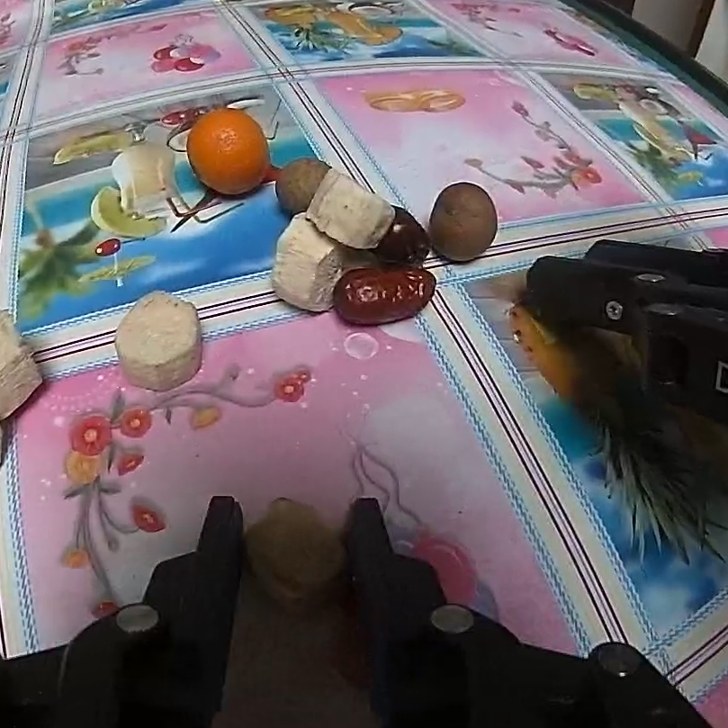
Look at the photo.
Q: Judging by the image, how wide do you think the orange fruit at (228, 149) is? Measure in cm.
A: about 2.8 centimetres
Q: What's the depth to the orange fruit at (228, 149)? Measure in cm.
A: about 17.9 centimetres
